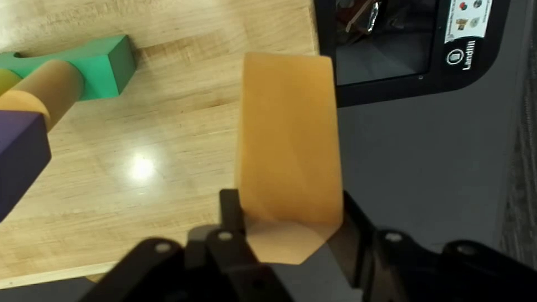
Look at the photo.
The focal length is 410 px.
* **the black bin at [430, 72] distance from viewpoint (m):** 0.895
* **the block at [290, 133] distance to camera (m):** 0.166
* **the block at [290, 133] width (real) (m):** 0.040
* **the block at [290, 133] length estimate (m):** 0.093
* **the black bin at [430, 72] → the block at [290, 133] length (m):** 0.878
